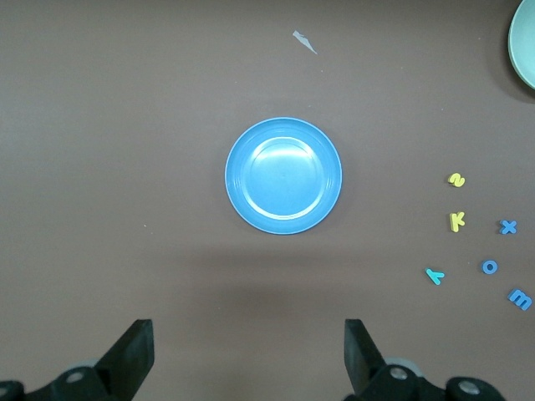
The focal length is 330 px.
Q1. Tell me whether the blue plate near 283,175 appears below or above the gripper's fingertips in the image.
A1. Above.

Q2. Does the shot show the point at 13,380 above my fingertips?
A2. No.

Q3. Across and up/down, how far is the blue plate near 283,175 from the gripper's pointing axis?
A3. 33 millimetres to the right / 76 millimetres up.

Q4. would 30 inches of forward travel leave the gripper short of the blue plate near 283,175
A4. No.

